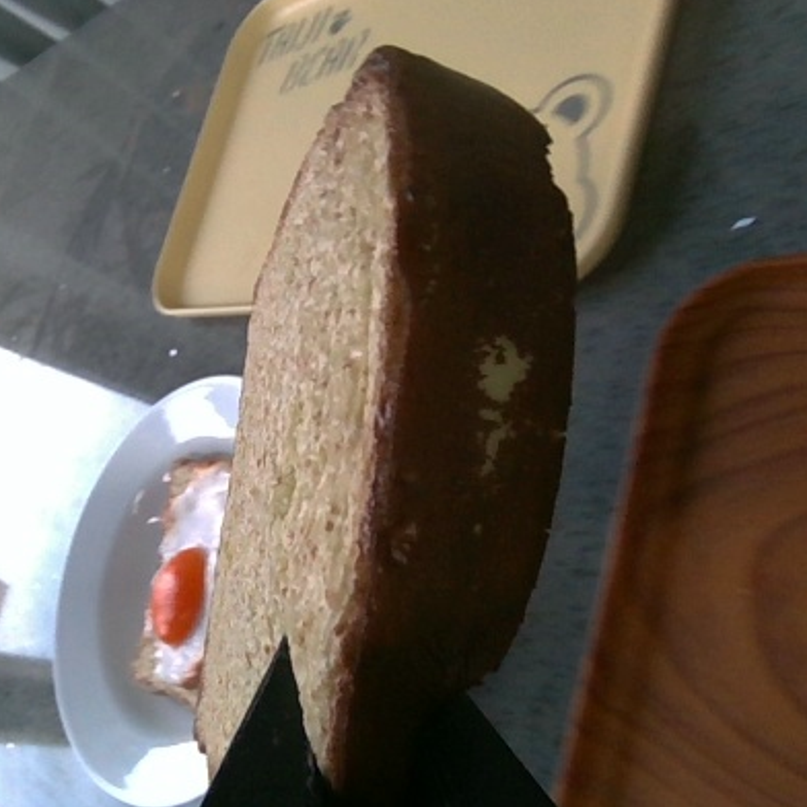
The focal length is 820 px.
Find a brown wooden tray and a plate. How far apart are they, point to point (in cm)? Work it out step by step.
Brown wooden tray: pixel (754, 762), depth: about 21.4 cm
Plate: pixel (128, 731), depth: about 37.7 cm
Gap in the image plane: about 20.2 cm
Depth gap = 37.7 - 21.4 = 16.3 cm
Straight-line distance = sqrt(gap in the image plane^2 + depth gap^2) = sqrt(20.2^2 + 16.3^2) = 26.0 cm
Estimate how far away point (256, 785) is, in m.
0.069
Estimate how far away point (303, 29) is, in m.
0.496
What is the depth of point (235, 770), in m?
0.070
